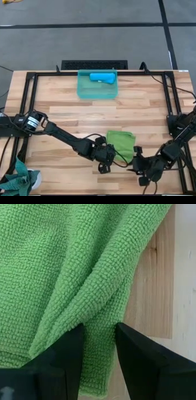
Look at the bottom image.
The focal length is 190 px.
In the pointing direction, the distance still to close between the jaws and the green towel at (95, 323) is 6 mm.
